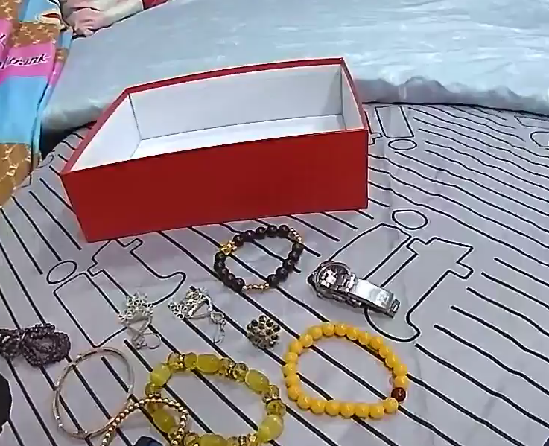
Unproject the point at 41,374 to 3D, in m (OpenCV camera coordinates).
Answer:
(-0.154, 0.088, 0.259)

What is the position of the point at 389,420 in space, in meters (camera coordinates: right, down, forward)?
(0.055, 0.096, 0.206)

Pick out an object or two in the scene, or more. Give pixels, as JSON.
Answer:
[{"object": "chunky yellow glass-bead bracelet", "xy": [216, 404]}, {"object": "orange round-bead bracelet", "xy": [345, 371]}]

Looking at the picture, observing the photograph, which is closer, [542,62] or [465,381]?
[465,381]

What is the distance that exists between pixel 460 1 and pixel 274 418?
36.94 inches

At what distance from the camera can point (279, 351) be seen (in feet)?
0.827

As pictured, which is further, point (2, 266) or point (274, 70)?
point (274, 70)

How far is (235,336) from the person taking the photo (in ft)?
0.865

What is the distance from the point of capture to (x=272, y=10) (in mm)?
821

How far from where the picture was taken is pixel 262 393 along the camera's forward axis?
0.229 m

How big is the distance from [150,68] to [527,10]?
2.652ft

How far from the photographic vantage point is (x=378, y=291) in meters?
0.257

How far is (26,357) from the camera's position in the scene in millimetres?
267

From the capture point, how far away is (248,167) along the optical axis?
32.1cm

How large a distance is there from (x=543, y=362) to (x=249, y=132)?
1.162ft

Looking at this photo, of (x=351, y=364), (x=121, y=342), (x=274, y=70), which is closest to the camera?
(x=351, y=364)

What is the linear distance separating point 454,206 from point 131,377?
25.6 centimetres

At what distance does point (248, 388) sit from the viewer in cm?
23.4
